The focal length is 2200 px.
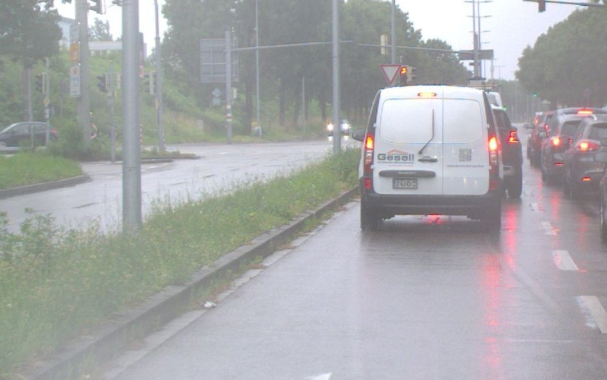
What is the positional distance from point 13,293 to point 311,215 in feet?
45.5

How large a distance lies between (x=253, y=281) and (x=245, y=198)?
28.0 ft

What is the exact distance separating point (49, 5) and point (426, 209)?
33.1 m

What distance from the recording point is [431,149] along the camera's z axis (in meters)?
26.5

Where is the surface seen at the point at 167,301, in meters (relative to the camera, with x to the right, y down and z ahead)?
(-0.94, 0.77, 15.21)

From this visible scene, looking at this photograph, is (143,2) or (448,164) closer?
(143,2)

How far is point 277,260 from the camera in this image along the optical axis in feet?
69.7

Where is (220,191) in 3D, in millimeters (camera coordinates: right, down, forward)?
(-1022, 19, 27077)

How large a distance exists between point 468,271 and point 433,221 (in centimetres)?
75

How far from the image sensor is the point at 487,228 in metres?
26.8

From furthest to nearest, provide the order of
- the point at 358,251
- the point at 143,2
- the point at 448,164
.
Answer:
the point at 448,164 → the point at 358,251 → the point at 143,2

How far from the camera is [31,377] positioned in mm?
10771

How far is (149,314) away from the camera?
46.8 ft

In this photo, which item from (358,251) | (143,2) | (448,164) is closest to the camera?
(143,2)

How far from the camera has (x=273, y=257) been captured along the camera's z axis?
21.0 metres

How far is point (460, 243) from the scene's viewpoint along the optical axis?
26.6 meters

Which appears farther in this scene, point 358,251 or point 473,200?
point 473,200

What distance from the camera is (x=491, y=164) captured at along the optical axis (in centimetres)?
2648

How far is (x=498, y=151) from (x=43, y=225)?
522 inches

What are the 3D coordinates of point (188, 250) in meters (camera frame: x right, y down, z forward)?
(-0.95, 0.50, 18.22)

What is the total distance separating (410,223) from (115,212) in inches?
423

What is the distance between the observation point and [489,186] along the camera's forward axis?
26499 millimetres
